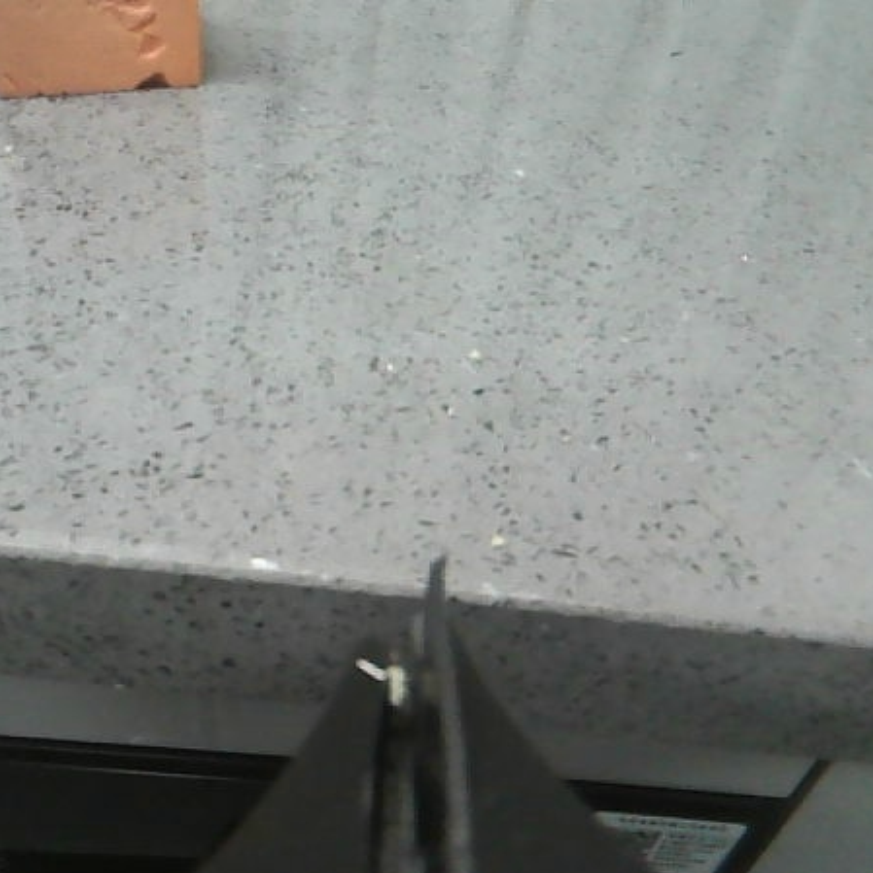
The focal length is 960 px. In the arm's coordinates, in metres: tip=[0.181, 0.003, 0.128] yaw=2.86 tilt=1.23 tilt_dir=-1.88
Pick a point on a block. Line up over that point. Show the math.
Block: at (45, 47)
Going straight down, the gripper lands at: (403, 816)
Offset right in the picture ≈ -0.104 m
Offset up in the picture ≈ 0.224 m
Picture right, in the arm's axes = (cos(yaw), sin(yaw)) = (cos(2.86), sin(2.86)) = (-0.961, 0.278)
Picture up, in the arm's axes = (-sin(yaw), cos(yaw)) = (-0.278, -0.961)
Move = offset right × picture right + offset up × picture up = -0.104 × (-0.961, 0.278) + 0.224 × (-0.278, -0.961) = (0.038, -0.244) m
Goal = tip + move = (0.181, 0.003) + (0.038, -0.244) = (0.219, -0.241) m
Distance to move = √(0.038² + (-0.244)²) = 0.247 m
Lined up already (within 0.02 m)? 0.247 ≥ 0.02, so no
